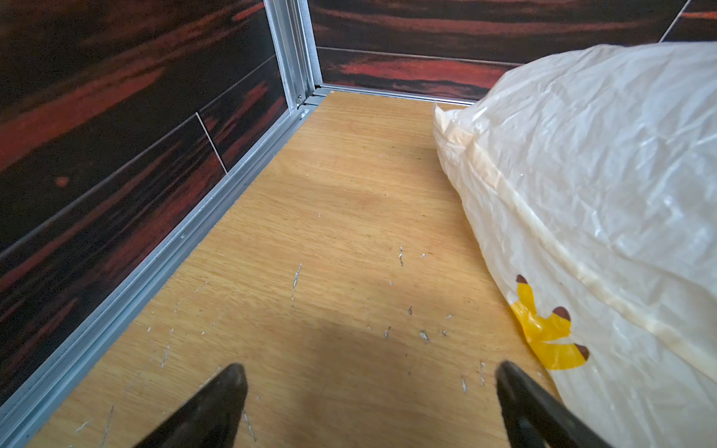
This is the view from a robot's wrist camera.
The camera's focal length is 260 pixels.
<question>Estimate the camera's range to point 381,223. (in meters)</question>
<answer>I'd estimate 0.231 m.</answer>
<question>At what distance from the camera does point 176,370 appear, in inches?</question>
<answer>It's roughly 6.6 in from the lens.</answer>
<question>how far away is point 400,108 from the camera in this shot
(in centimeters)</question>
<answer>It's 35.9 cm away.</answer>
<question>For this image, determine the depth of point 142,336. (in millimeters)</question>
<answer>I'd say 186 mm.</answer>
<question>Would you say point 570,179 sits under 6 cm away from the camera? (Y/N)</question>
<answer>N.</answer>
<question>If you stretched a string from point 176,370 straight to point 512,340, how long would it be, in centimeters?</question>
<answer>The distance is about 21.4 cm.</answer>
